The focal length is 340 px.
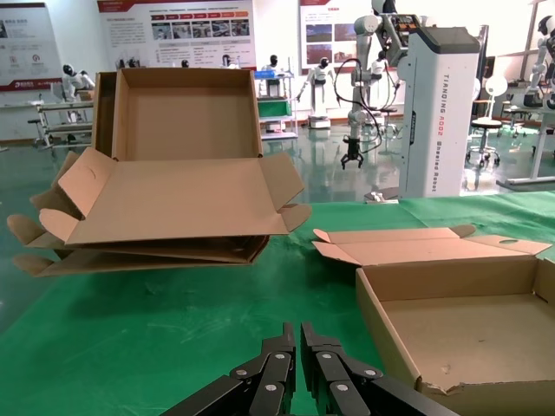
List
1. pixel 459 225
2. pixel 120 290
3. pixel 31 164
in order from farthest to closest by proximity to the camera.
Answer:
pixel 31 164 > pixel 459 225 > pixel 120 290

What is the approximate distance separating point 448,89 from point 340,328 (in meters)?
1.64

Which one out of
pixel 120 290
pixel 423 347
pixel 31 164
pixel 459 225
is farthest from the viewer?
pixel 31 164

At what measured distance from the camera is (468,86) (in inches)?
64.47

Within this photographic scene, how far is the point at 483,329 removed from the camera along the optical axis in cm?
36.9

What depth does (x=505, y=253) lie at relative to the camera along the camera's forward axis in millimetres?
434

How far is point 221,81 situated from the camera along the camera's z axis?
2.269 ft

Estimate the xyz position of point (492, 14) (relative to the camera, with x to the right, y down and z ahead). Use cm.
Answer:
(315.5, -279.4, 489.3)

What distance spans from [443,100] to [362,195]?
60.27 inches

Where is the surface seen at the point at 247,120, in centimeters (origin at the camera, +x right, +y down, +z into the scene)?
(-5.5, -17.0, 67.7)

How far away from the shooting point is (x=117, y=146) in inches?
22.74

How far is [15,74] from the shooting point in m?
5.08

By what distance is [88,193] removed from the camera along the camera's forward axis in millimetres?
456

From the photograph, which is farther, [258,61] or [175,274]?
[258,61]

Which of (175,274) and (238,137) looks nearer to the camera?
(175,274)

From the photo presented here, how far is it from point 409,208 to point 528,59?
574.5cm

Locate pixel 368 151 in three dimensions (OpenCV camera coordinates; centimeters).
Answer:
(123.1, -73.0, 450.5)

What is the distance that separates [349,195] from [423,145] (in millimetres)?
1377

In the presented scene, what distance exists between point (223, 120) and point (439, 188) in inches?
59.69

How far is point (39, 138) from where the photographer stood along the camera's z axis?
5.22 meters

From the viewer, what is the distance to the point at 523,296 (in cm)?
42.0

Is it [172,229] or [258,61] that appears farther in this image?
[258,61]

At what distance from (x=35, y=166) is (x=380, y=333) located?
5.29 m
